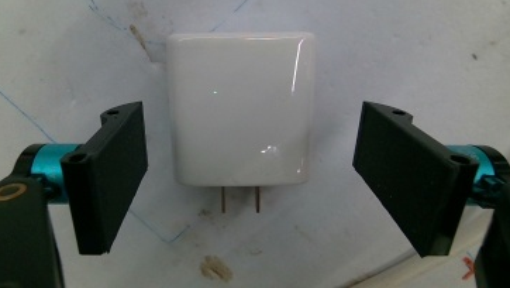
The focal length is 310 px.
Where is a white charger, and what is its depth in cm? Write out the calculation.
Position in the image: (241, 76)
Endpoints: (240, 34), (240, 185)
Size in pixels = 185 - 34 = 151 px
Physical size: about 4.8 cm
Depth = focal length * physical size / size in pixels = 310 * 4.8 / 151 = 9.9 cm
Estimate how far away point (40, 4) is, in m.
0.115
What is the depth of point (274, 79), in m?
0.094
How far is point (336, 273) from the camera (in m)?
0.137
